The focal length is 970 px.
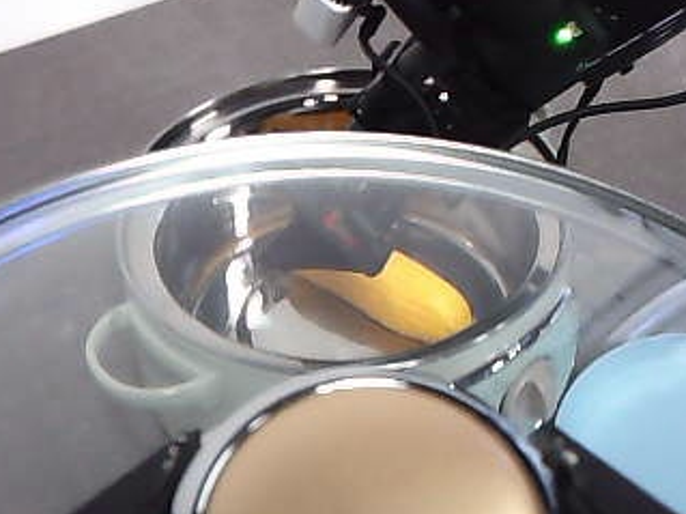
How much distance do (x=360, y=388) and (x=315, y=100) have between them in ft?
1.57

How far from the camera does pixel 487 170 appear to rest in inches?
8.58

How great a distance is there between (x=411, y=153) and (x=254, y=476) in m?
0.13

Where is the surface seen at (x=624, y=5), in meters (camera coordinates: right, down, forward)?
(0.119, -0.106, 0.410)

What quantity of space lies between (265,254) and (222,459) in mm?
121

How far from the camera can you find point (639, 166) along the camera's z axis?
71.9 cm

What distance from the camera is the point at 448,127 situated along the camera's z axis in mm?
452

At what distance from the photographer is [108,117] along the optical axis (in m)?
0.80

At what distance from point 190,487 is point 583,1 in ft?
1.15

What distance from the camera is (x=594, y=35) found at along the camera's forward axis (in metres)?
0.42

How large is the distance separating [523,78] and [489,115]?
2.5cm

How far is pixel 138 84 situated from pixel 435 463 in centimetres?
76.9

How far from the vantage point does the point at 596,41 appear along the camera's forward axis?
1.373 feet

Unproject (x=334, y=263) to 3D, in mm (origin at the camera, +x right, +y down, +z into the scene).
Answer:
(-2, 2, 230)

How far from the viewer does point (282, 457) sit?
0.348 ft

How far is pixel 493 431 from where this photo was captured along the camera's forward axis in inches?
4.22

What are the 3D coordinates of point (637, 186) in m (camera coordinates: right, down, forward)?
(0.214, -0.052, 0.705)

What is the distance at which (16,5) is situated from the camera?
867 millimetres
